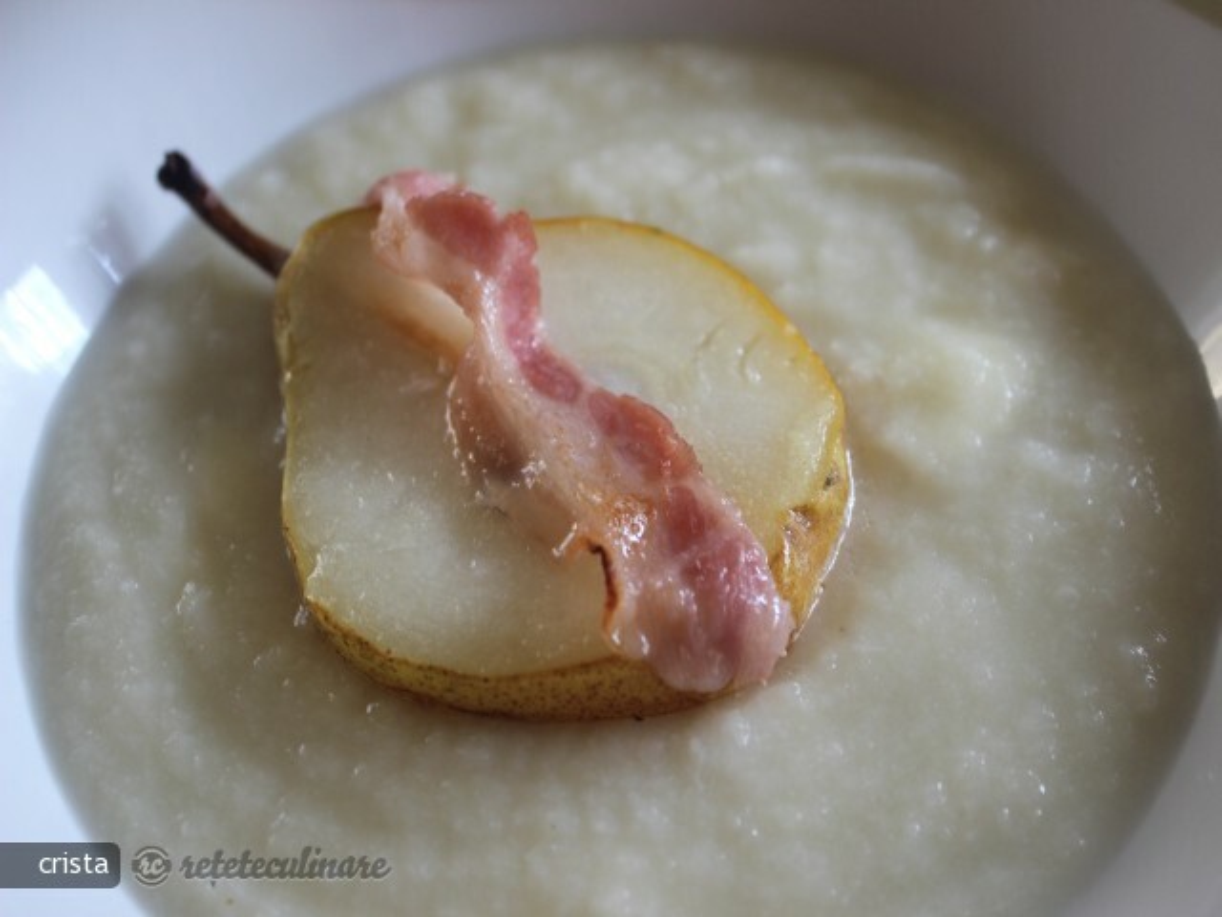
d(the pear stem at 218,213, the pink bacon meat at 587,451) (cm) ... 6.6
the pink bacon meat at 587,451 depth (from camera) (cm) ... 22.2
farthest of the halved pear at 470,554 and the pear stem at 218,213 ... pear stem
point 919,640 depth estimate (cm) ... 22.5
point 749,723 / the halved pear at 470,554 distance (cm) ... 3.5
